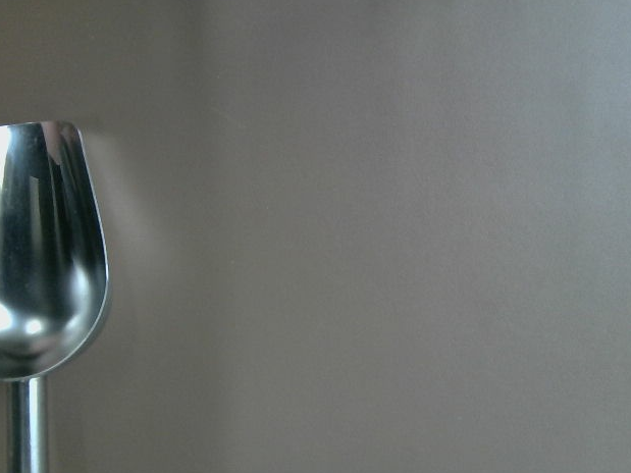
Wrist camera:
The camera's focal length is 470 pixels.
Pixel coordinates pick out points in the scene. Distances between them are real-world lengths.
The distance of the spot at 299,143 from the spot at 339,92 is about 4.0 centimetres.
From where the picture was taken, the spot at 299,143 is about 28.9 centimetres away.
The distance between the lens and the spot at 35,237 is 26.9 centimetres.
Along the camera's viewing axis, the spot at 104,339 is 28.9 centimetres out.
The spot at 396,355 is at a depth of 29.4 centimetres.
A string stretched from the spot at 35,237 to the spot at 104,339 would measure 7.3 centimetres.
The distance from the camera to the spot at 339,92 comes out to 28.9 centimetres.
